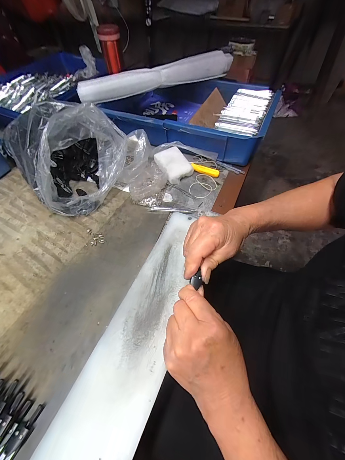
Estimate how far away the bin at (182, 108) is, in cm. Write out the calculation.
Edge pixels: (101, 104), (259, 143)
Real size ≈ 44.5 cm
Size in pixels = √((259 − 101)² + (143 − 104)²) = 163 px
Focal length ≈ 190 px
Depth = focal length × real size / size in pixels = 190 × 44.5 / 163 = 51.9 cm
